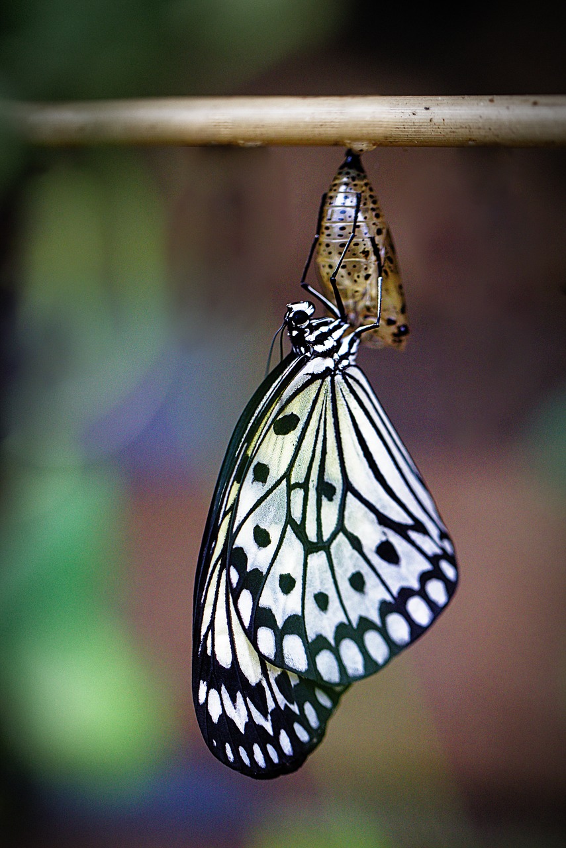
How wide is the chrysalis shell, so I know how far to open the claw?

0.012 m

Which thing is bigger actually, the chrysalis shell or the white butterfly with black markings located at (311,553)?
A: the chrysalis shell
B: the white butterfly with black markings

B: the white butterfly with black markings

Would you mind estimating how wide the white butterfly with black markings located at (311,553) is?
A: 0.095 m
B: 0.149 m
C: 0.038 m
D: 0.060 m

C: 0.038 m

